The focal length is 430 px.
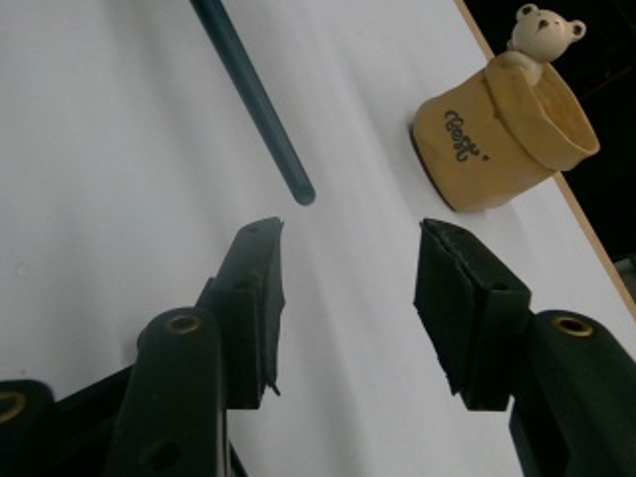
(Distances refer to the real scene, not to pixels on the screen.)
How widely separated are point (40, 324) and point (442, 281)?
10.9cm

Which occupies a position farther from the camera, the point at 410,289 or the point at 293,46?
the point at 293,46

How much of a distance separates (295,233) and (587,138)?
0.189 m

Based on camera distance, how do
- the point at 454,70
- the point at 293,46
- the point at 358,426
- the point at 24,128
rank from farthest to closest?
the point at 454,70 > the point at 293,46 > the point at 358,426 > the point at 24,128

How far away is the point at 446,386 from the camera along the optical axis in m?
0.202

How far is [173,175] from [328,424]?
0.111 metres

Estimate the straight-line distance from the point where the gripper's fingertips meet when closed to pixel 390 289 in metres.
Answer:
0.103

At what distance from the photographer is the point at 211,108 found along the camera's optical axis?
19.5 cm

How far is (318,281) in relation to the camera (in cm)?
18.6

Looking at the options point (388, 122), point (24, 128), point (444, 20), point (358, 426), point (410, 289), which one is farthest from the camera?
point (444, 20)

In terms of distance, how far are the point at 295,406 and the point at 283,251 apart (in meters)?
0.062

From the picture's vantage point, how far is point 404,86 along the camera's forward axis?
31.6 cm

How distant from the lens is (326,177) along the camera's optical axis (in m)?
0.219

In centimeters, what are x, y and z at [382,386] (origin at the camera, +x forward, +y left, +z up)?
(18.0, -2.7, -6.2)

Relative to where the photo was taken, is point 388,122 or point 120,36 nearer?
point 120,36

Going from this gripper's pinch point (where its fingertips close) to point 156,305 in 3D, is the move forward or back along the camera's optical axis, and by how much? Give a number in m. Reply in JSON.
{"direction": "forward", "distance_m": 0.028}

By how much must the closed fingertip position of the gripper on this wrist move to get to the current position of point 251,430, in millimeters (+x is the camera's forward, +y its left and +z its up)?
(28, 29, -56)

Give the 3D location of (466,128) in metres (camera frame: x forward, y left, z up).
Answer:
(0.249, -0.085, 0.064)

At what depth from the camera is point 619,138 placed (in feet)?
5.017

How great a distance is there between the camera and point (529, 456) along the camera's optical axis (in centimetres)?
6.7

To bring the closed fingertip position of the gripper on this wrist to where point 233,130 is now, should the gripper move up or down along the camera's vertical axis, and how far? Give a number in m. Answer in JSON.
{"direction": "up", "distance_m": 0.056}

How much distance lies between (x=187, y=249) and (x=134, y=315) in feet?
0.101

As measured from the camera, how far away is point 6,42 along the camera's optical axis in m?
0.151

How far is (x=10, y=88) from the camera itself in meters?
0.145

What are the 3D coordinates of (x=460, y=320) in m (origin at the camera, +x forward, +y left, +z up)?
(0.080, -0.026, -0.015)

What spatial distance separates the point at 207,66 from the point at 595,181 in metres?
1.671

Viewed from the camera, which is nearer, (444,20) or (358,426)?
(358,426)
